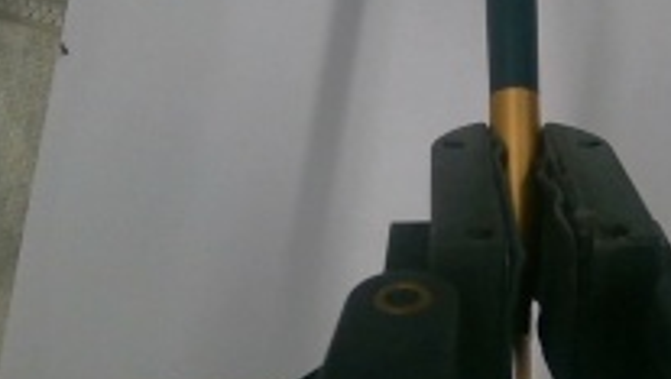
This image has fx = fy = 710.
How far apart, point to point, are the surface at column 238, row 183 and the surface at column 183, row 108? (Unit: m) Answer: 0.026 m.
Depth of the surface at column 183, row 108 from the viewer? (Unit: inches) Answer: 8.1 in.
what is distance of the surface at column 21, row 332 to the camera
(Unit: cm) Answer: 21.5 cm.
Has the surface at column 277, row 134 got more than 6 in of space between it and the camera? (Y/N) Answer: Y.
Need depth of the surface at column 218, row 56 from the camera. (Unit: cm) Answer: 20.3 cm.
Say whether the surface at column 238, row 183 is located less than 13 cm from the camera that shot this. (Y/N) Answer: N.
